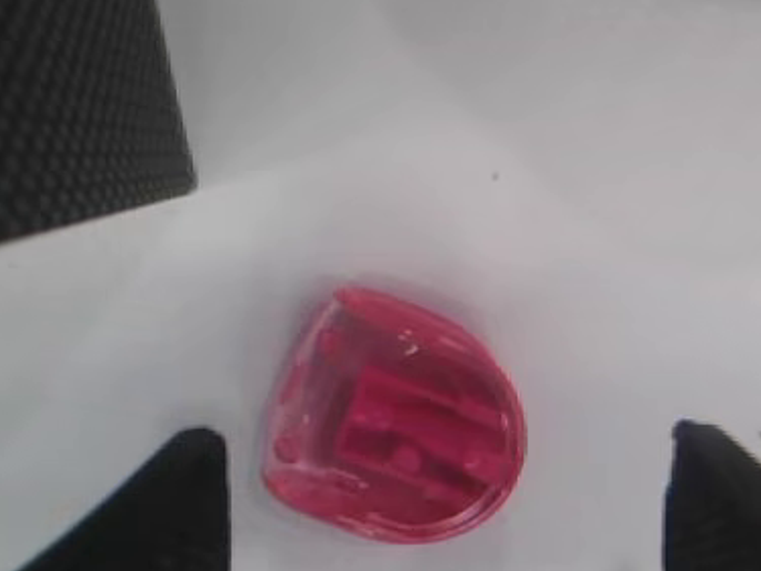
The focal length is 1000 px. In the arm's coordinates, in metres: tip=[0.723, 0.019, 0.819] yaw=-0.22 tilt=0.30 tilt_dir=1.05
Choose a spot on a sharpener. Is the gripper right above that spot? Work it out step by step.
Sharpener: at (392, 443)
Going straight down, the gripper lands at: (424, 418)
Error right in the picture ≈ -0.005 m
Error up in the picture ≈ -0.004 m
Picture right, in the arm's axes = (cos(yaw), sin(yaw)) = (cos(-0.22), sin(-0.22)) = (0.976, -0.218)
Picture up, in the arm's axes = (-sin(yaw), cos(yaw)) = (0.218, 0.976)
Move = error right * picture right + error up * picture up = -0.005 * (0.976, -0.218) + (-0.004) * (0.218, 0.976) = (-0.006, -0.003) m
Target = tip + move = (0.723, 0.019) + (-0.006, -0.003) = (0.717, 0.016) m
Length of the move = sqrt((-0.006)^2 + (-0.003)^2) = 0.007 m
Lined up (within 0.02 m)? 0.007 < 0.02, so yes
